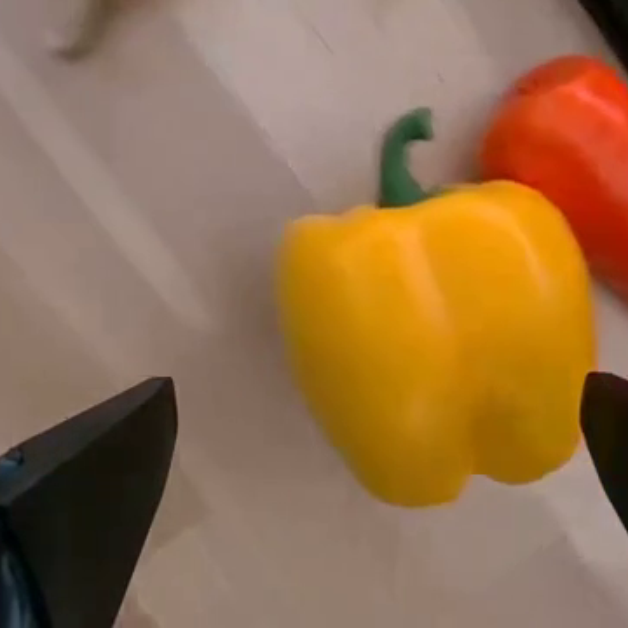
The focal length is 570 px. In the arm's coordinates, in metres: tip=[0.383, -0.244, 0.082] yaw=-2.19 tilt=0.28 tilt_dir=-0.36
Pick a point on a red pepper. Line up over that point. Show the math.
Red pepper: pixel (576, 145)
Spot straight below the gripper: (371, 399)
Gap right in the image ≈ 0.050 m
Gap up in the image ≈ 0.059 m
Image right, in the arm's axes = (cos(yaw), sin(yaw)) = (cos(-2.19), sin(-2.19)) = (-0.580, -0.814)
Image up, in the arm's axes = (-sin(yaw), cos(yaw)) = (0.814, -0.580)
Move = gap right × image right + gap up × image up = 0.050 × (-0.580, -0.814) + 0.059 × (0.814, -0.580) = (0.019, -0.075) m
Goal = tip + move = (0.383, -0.244) + (0.019, -0.075) = (0.402, -0.319) m
Length of the move = √(0.019² + (-0.075)²) = 0.077 m
Lined up to begin with (within 0.02 m)? 0.077 ≥ 0.02, so no
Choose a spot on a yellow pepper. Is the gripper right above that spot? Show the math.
Yellow pepper: pixel (433, 293)
Spot straight below the gripper: (371, 399)
Gap right in the image ≈ 0.012 m
Gap up in the image ≈ 0.022 m
Image right, in the arm's axes = (cos(yaw), sin(yaw)) = (cos(-2.19), sin(-2.19)) = (-0.580, -0.814)
Image up, in the arm's axes = (-sin(yaw), cos(yaw)) = (0.814, -0.580)
Move = gap right × image right + gap up × image up = 0.012 × (-0.580, -0.814) + 0.022 × (0.814, -0.580) = (0.011, -0.023) m
Goal = tip + move = (0.383, -0.244) + (0.011, -0.023) = (0.394, -0.267) m
Length of the move = √(0.011² + (-0.023)²) = 0.025 m
Lined up (within 0.02 m)? 0.025 ≥ 0.02, so no
